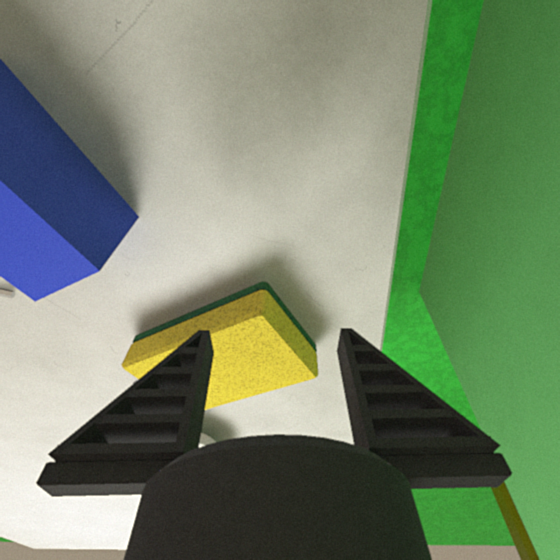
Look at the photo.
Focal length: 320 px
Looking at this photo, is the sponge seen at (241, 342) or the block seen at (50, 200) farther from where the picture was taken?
The sponge, by depth.
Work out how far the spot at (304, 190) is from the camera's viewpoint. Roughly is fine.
It's about 141 mm away.
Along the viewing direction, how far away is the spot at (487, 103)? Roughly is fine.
Estimated at 641 mm.
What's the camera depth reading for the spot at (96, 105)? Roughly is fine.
That's 121 mm.
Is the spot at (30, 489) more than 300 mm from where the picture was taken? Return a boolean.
true
